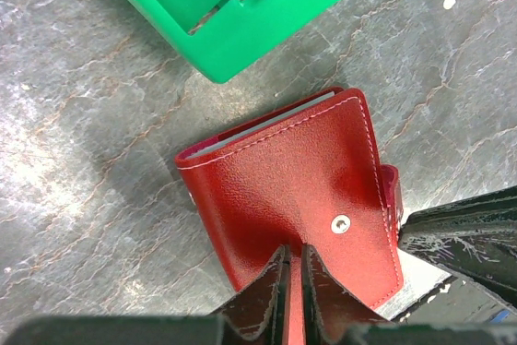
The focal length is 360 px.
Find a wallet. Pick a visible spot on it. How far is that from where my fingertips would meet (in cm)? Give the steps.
Where the fingertips would meet: pixel (295, 256), depth ≈ 14.9 cm
Wallet: pixel (296, 177), depth ≈ 13.9 cm
Ahead = object depth − fingertip depth = 13.9 − 14.9 = -1.0 cm
Right of the fingertips ≈ 0.0 cm
Down from the fingertips ≈ -3.2 cm
Distance = √(ahead² + right² + down²) = √((-1.0)² + 0.0² + (-3.2)²) = 3.4 cm
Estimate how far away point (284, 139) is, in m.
0.132
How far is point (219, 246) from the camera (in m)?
0.139
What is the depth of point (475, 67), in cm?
18.5
